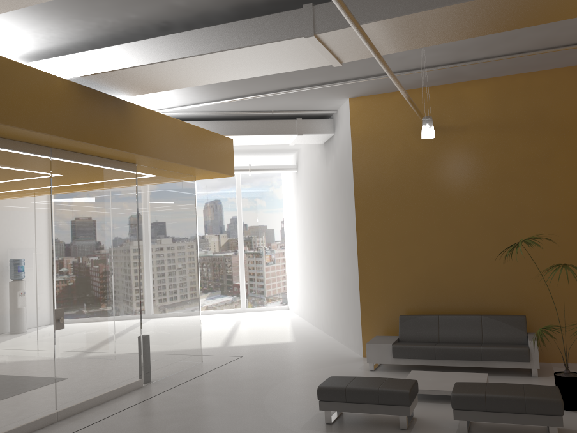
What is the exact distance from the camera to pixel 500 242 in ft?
29.5

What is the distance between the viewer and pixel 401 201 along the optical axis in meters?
9.58

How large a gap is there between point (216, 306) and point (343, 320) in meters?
7.18

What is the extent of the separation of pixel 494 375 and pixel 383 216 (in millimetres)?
3070

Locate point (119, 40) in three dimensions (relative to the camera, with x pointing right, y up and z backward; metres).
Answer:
(-2.02, 2.11, -6.75)

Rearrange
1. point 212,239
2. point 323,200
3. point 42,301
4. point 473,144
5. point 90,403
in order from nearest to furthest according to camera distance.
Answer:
1. point 42,301
2. point 90,403
3. point 473,144
4. point 323,200
5. point 212,239

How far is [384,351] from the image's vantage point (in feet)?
28.1

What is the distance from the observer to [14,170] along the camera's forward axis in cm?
633

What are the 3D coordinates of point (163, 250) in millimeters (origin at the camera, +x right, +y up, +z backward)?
(-1988, -544, -8986)

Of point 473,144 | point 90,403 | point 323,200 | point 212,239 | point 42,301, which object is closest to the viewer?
point 42,301

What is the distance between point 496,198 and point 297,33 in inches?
194

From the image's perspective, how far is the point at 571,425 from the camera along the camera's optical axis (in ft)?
19.1

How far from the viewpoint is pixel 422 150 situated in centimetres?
948

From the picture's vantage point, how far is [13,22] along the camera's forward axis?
6.08m

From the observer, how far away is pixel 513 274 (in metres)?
8.91

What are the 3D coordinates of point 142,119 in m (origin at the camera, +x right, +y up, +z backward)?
(-2.03, 1.34, -7.83)

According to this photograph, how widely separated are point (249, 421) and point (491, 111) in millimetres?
6087

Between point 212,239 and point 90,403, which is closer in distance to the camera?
point 90,403

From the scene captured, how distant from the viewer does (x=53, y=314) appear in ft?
22.2

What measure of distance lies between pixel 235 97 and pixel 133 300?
12.3 feet

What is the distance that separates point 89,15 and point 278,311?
1255cm

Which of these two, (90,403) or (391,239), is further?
(391,239)
